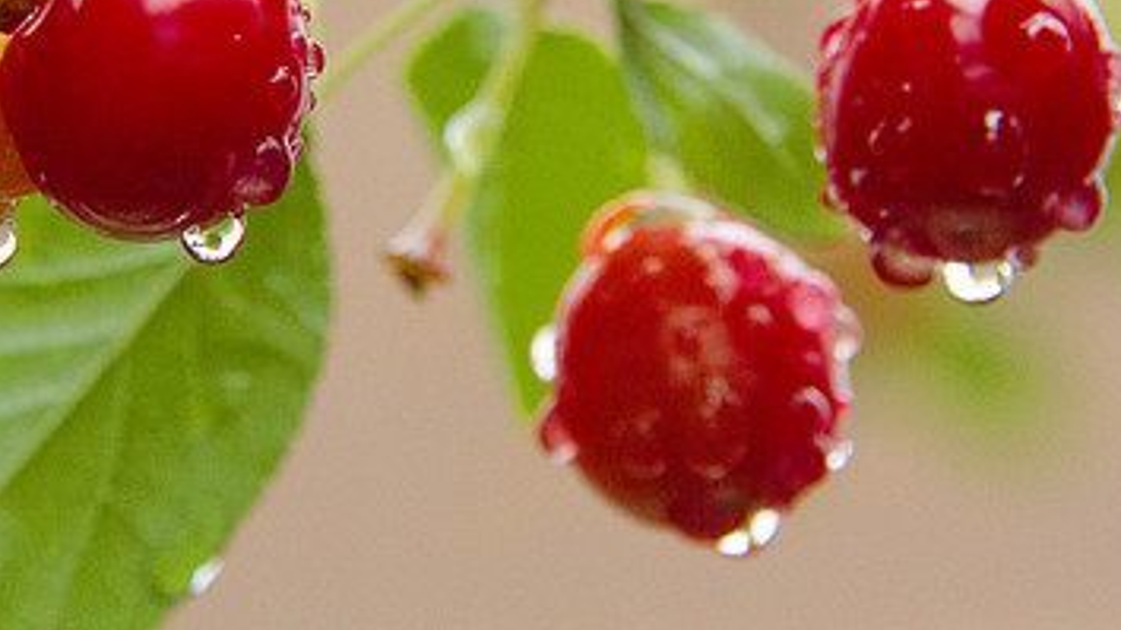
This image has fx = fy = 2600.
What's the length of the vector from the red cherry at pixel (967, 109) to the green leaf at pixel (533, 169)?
5.5 cm.

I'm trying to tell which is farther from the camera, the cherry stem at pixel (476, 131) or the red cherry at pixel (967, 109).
The cherry stem.

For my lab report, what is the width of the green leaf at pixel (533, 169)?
1.4 cm.

